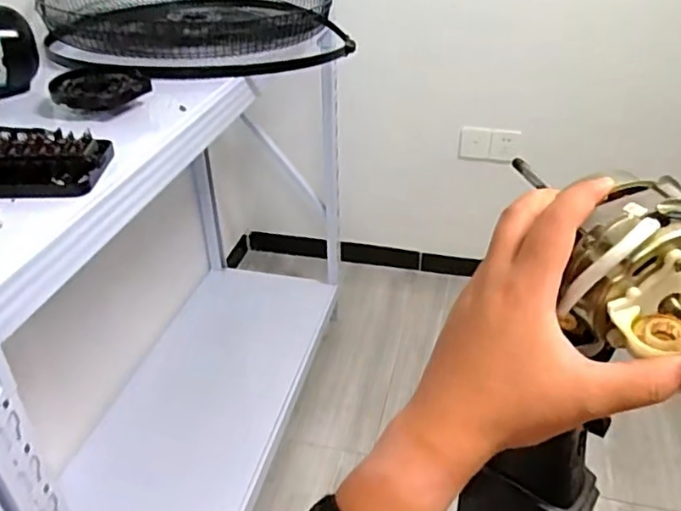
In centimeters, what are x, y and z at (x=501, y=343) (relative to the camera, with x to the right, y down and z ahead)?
(7.7, 4.2, 29.1)

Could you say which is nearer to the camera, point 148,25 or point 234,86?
point 234,86

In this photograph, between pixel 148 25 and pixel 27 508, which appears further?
pixel 148 25

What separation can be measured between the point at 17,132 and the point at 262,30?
583 mm

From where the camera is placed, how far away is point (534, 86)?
1.778m

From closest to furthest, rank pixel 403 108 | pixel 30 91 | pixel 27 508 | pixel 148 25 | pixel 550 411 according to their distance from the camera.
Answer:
1. pixel 550 411
2. pixel 27 508
3. pixel 30 91
4. pixel 148 25
5. pixel 403 108

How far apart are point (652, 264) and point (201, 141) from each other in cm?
68.1

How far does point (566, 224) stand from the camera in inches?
11.95

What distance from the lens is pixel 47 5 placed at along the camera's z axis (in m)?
1.081

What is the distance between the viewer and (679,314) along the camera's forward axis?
310 millimetres

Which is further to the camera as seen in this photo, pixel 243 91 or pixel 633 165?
pixel 633 165

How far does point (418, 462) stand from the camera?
286 millimetres

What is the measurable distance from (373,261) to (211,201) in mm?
516

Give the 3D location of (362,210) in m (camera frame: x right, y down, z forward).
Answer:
(0.067, -0.130, 1.789)

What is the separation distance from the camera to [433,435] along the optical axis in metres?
0.288

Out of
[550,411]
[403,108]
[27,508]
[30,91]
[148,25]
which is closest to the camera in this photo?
[550,411]

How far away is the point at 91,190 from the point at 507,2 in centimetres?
137.4

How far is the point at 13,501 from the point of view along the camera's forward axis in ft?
1.862

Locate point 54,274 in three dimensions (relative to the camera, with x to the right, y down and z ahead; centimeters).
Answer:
(-27.0, 1.9, 59.0)

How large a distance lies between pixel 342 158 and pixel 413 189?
0.283 metres

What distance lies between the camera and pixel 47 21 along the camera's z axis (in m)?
1.085

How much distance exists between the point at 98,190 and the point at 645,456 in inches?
54.16

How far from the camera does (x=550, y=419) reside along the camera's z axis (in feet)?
0.913
